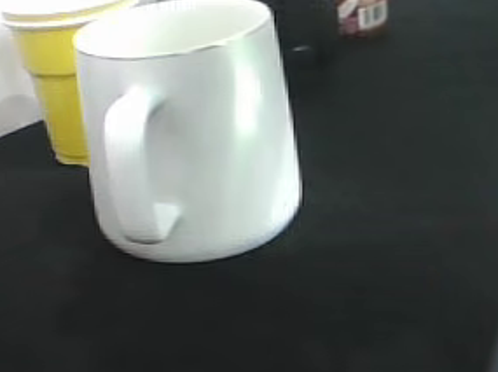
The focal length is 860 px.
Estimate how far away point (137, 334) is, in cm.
29.5
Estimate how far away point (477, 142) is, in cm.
39.0
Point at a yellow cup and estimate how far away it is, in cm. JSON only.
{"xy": [46, 37], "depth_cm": 40.5}
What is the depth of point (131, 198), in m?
0.292
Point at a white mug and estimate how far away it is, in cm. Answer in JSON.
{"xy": [182, 77], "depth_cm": 30.1}
